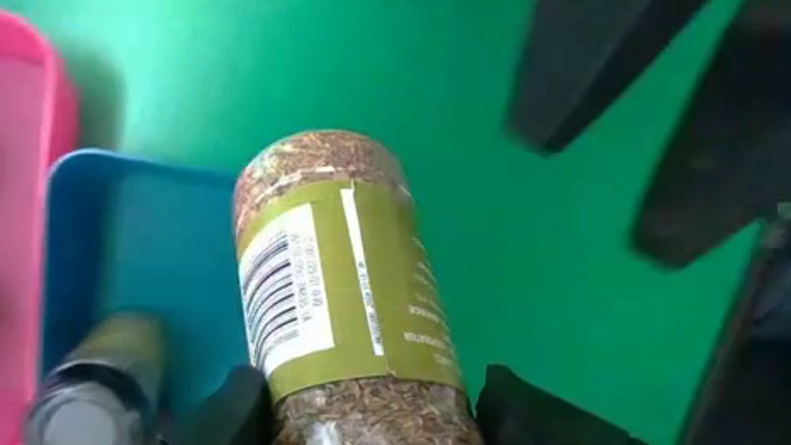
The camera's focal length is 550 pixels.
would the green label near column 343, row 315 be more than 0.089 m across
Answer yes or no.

no

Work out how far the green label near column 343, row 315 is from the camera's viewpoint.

approx. 9.7 cm

